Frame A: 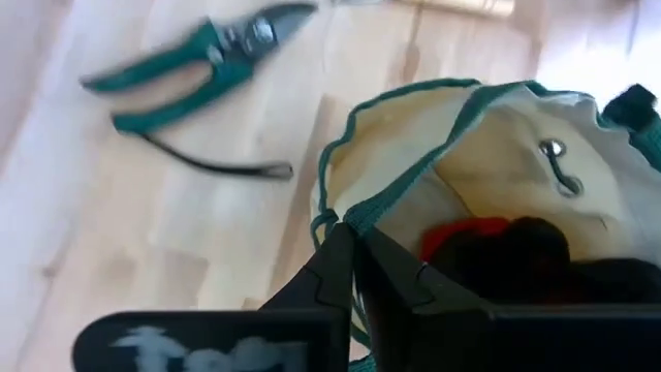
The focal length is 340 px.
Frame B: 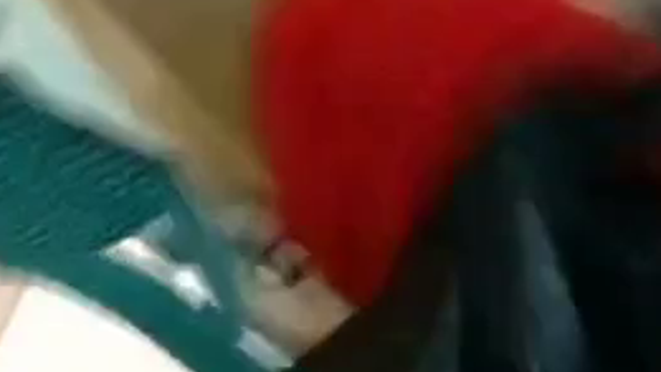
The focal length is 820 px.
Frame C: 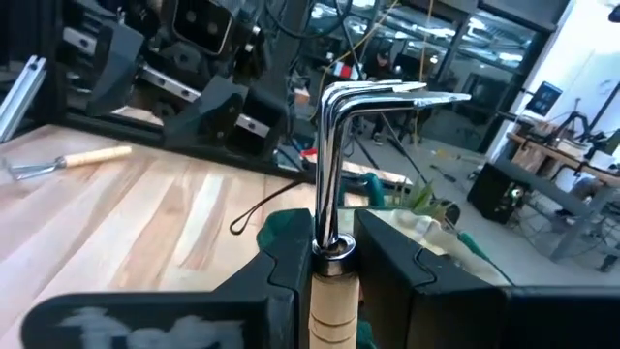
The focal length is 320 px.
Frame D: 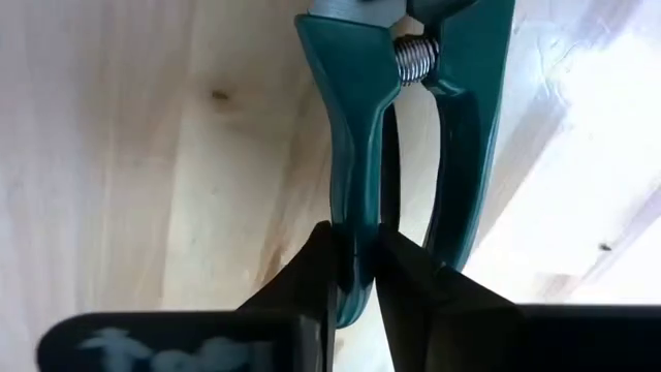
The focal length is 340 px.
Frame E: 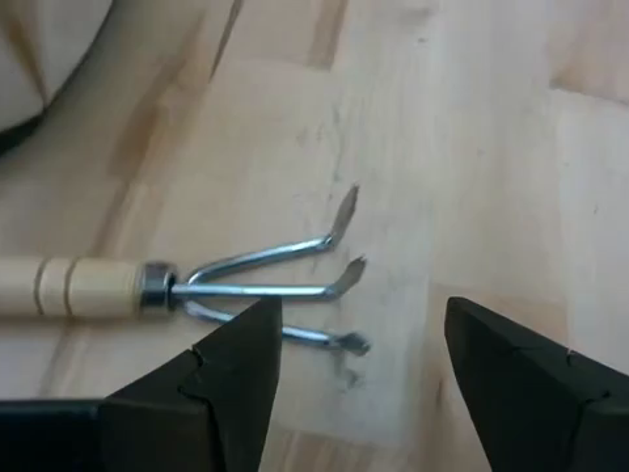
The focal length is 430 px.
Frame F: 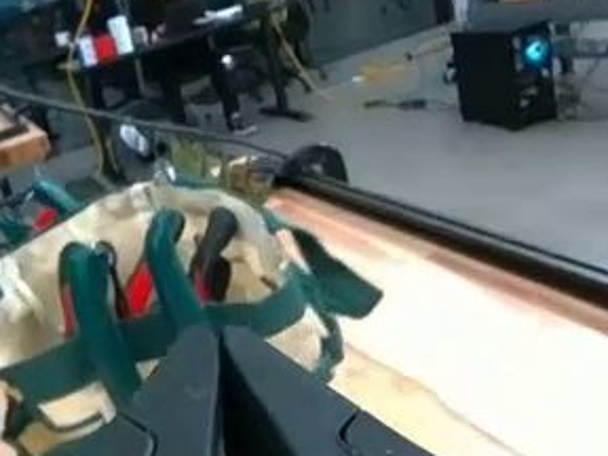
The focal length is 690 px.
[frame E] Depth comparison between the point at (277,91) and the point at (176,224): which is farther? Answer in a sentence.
The more distant is the point at (277,91).

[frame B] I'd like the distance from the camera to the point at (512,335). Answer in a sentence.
I'd say 9.5 cm.

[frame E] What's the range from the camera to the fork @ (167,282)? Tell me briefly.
Roughly 11.6 cm from the viewpoint.

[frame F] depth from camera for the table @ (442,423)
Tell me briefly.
About 39.7 cm from the camera.

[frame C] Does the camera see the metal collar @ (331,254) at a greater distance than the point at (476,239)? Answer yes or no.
no

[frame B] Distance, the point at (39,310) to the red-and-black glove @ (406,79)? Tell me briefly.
About 20.1 cm apart.

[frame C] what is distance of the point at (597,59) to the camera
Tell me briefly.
366.0 cm from the camera.

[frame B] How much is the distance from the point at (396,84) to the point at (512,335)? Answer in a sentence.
They're about 4.2 cm apart.

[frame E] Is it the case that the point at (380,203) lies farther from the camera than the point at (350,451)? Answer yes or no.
yes

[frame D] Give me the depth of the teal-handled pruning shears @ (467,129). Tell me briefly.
9.4 cm, roughly.

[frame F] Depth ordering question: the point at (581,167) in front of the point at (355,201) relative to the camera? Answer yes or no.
no

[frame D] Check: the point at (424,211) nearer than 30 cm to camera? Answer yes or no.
yes

